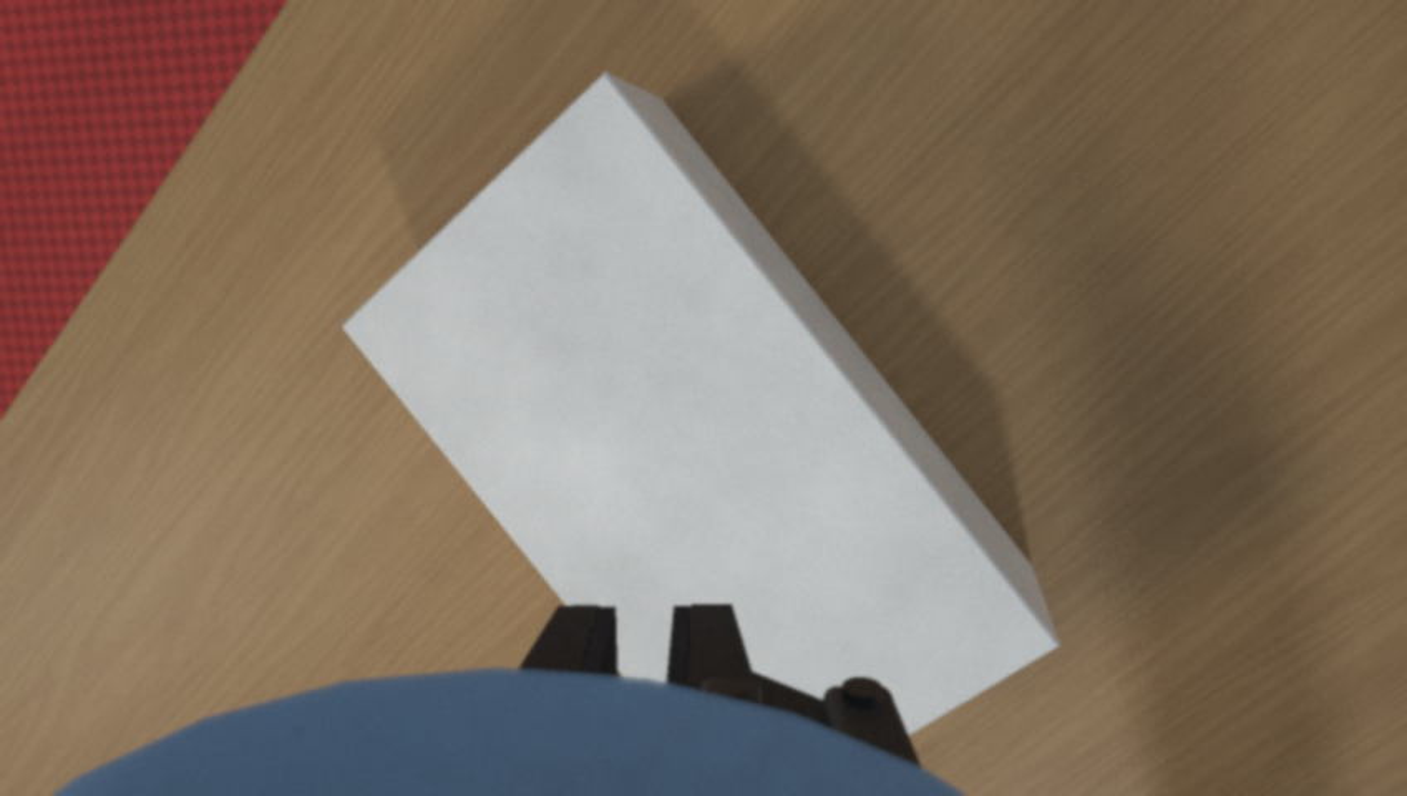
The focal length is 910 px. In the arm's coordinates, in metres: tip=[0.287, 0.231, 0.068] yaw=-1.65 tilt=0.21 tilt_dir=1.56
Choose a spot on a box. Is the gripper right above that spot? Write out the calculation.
Box: at (694, 423)
Spot straight below the gripper: (758, 460)
Gap right in the picture ≈ -0.017 m
Gap up in the picture ≈ 0.009 m
Picture right, in the arm's axes = (cos(yaw), sin(yaw)) = (cos(-1.65), sin(-1.65)) = (-0.079, -0.997)
Picture up, in the arm's axes = (-sin(yaw), cos(yaw)) = (0.997, -0.079)
Move = gap right · picture right + gap up · picture up = -0.017 · (-0.079, -0.997) + 0.009 · (0.997, -0.079) = (0.010, 0.016) m
Goal = tip + move = (0.287, 0.231) + (0.010, 0.016) = (0.297, 0.247) m
Length of the move = √(0.010² + 0.016²) = 0.019 m
Lined up (within 0.02 m)? 0.019 < 0.02, so yes
